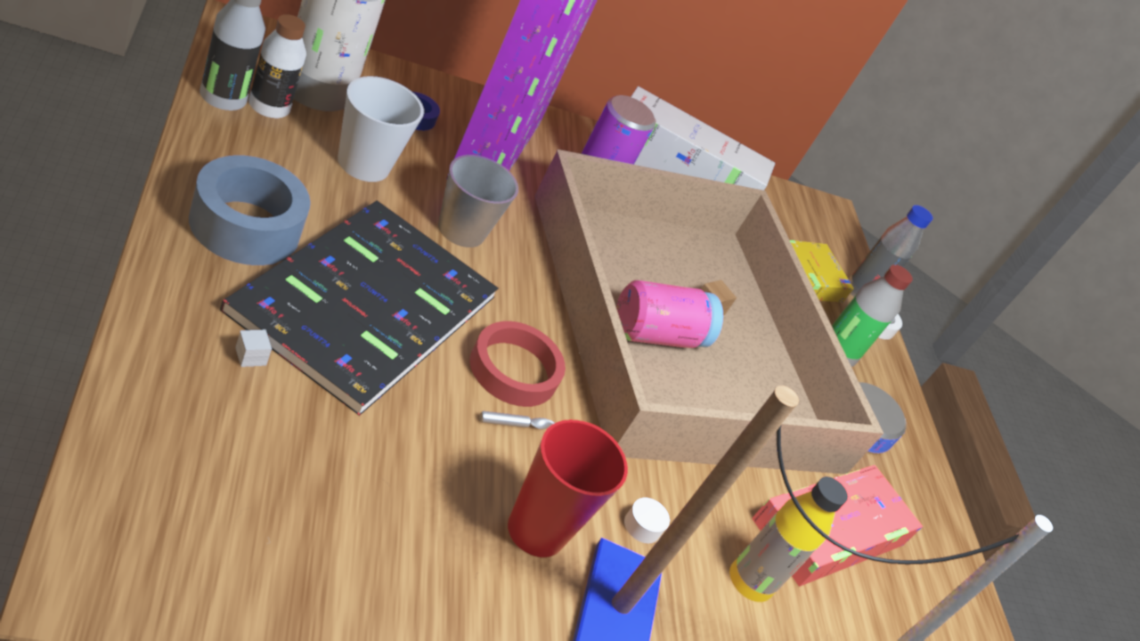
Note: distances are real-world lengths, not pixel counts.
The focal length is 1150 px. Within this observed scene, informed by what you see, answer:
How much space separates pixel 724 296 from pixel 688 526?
494 mm

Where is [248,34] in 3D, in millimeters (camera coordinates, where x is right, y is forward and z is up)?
(-348, 1242, 310)

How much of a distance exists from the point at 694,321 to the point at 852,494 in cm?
25.1

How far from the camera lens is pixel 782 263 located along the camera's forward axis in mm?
1429

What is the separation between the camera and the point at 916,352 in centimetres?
328.0

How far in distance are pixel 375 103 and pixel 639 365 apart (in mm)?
426

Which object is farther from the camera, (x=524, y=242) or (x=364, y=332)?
(x=524, y=242)

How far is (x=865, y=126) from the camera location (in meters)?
3.519

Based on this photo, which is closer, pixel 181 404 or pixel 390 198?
pixel 181 404

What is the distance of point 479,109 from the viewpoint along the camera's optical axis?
130.7cm

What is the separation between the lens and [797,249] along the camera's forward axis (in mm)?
1522

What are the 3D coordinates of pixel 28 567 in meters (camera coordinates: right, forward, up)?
(-0.400, 0.849, -0.183)

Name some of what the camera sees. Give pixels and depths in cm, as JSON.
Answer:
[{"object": "bottle", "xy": [892, 247], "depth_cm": 148.9}, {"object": "cup", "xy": [469, 211], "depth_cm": 125.6}]

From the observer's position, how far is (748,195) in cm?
148.6

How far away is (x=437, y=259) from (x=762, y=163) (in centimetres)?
52.6

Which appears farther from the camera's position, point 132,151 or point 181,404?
point 132,151

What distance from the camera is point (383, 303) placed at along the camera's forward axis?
1166 millimetres

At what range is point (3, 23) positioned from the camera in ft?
8.942
